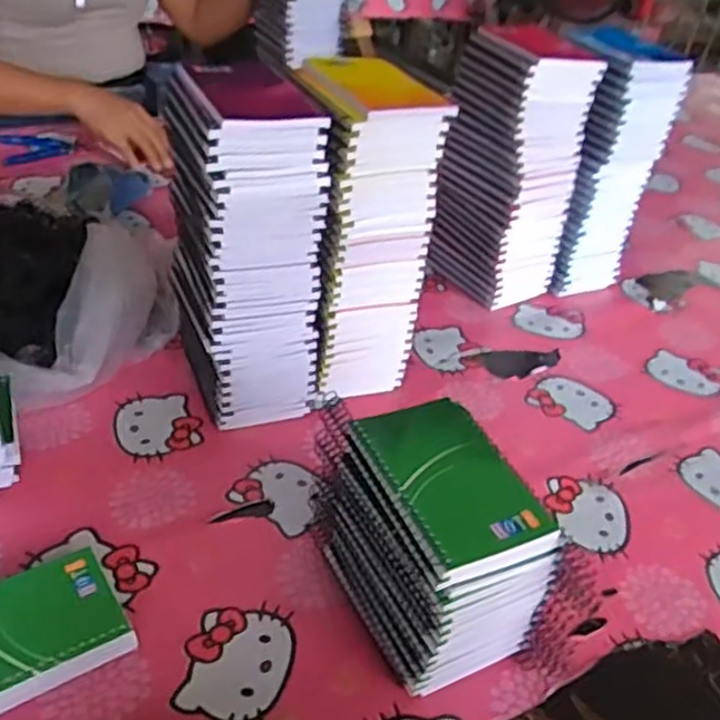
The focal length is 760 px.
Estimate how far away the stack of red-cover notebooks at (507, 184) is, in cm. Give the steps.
Opposite edges: (542, 29), (472, 299)
Real size: about 31.4 cm
Size in pixels = sqrt((542 - 472)^2 + (299 - 29)^2) = 279 px
Distance = focal length * real size / size in pixels = 760 * 31.4 / 279 = 85.5 cm
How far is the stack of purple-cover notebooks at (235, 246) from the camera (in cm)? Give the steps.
Opposite edges: (244, 63), (244, 428)
Real size: about 31.5 cm
Size in pixels = 428 - 63 = 365 px
Distance = focal length * real size / size in pixels = 760 * 31.5 / 365 = 65.6 cm
